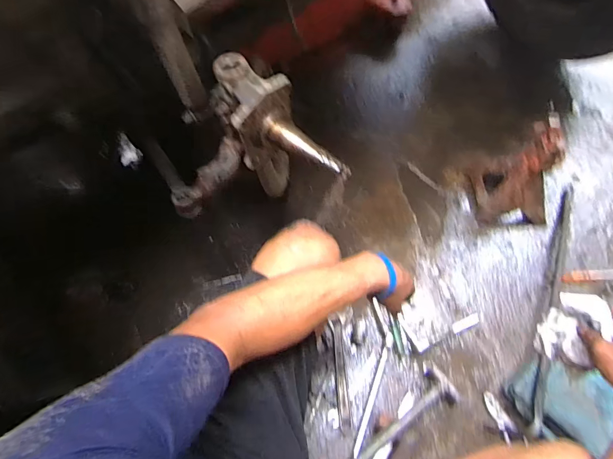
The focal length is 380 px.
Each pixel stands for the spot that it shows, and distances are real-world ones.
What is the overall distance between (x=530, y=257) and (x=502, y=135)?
1.307 feet

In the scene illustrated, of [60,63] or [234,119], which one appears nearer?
[234,119]

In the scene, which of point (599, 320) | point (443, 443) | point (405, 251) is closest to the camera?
point (599, 320)

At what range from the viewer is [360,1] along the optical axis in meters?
1.225

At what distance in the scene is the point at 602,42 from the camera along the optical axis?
1.095 metres

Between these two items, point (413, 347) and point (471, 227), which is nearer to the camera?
point (413, 347)

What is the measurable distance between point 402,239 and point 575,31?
0.825 m

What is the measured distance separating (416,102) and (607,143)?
563 mm

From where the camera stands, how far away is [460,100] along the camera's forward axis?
1.240 meters

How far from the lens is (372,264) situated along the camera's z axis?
1.713ft

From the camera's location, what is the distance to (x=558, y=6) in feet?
3.752

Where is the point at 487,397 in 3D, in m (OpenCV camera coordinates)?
(0.401, 0.372, 0.849)

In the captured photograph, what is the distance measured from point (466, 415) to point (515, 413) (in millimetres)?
105

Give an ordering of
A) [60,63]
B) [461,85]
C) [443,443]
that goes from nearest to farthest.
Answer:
1. [60,63]
2. [443,443]
3. [461,85]

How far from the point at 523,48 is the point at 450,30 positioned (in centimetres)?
24.8

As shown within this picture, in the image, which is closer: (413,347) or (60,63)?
(60,63)

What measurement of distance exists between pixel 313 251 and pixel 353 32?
1.067 m

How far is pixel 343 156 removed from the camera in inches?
44.26

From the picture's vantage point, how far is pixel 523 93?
4.289ft

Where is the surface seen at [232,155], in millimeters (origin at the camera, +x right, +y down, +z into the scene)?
(-132, -132, 687)

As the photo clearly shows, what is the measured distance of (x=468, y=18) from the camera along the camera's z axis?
1365mm

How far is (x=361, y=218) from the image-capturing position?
1049 millimetres

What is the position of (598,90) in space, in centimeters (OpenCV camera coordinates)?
(91.3, -43.6, 119.9)
